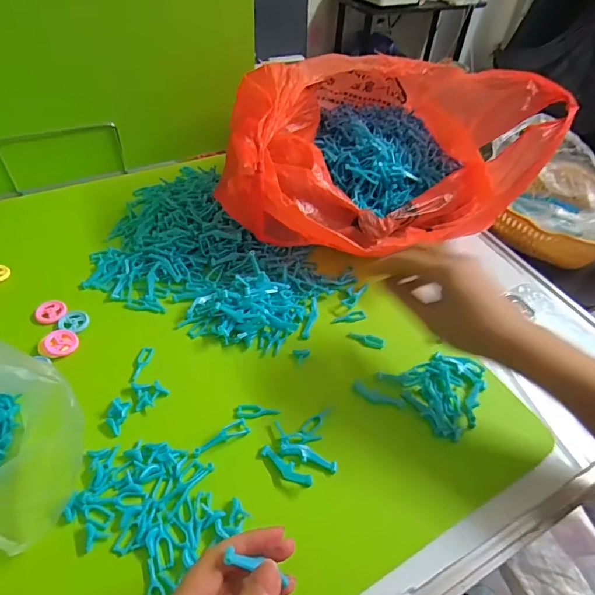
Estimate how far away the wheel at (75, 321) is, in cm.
44.5
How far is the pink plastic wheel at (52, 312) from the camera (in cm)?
45.0
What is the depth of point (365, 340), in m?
0.458
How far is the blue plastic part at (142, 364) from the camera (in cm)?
41.8
